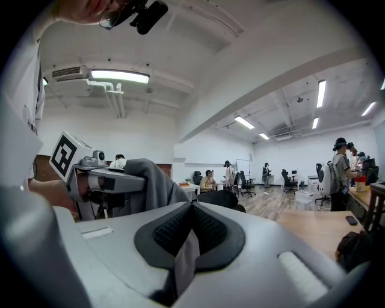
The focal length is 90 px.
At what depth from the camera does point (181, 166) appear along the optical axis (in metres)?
3.20

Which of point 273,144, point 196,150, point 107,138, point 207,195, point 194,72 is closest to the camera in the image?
point 207,195

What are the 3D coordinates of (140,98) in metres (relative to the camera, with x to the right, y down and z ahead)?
(-1.554, -1.730, 2.273)

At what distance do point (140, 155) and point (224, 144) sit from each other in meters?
3.82

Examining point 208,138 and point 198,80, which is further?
point 208,138

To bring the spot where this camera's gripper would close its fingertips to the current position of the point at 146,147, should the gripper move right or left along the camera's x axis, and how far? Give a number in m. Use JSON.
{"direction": "left", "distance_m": 1.445}

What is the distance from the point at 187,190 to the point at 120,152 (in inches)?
91.29

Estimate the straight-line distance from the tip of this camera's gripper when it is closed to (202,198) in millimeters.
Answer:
641

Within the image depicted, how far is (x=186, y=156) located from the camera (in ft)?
11.32

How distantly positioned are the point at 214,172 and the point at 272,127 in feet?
14.05

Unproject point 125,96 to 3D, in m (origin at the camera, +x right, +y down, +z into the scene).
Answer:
(-1.926, -1.729, 2.011)

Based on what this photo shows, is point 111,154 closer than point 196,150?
Yes

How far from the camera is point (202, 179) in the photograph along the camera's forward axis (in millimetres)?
3066

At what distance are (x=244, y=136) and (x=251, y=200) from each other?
380.7 centimetres

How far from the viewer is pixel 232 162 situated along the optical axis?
15.362ft

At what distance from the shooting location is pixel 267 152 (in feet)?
15.92

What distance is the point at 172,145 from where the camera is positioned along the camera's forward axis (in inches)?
124.03

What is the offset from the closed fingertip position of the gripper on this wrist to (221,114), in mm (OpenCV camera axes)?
(531, -786, 1376)

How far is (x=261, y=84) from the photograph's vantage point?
30.11 inches

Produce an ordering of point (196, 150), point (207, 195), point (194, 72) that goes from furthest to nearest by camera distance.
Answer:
point (196, 150), point (194, 72), point (207, 195)

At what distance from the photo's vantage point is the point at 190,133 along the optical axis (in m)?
2.37

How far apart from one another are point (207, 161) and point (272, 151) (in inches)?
175.70

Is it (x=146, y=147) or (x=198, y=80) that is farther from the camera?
(x=146, y=147)

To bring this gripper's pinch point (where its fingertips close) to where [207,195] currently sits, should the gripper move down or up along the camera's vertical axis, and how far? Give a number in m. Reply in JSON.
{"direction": "down", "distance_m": 0.272}

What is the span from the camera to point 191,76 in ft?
6.06

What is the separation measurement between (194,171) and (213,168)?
97.8cm

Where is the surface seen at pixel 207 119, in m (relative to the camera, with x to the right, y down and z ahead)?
(0.310, -0.704, 1.689)
